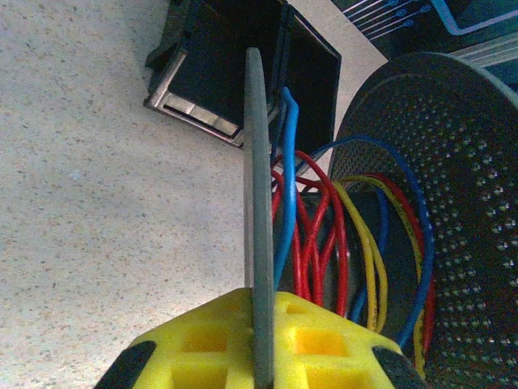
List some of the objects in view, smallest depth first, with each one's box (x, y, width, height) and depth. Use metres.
1. red cable: [365, 173, 70, 182], 0.113 m
2. black plastic box: [145, 0, 196, 152], 0.370 m

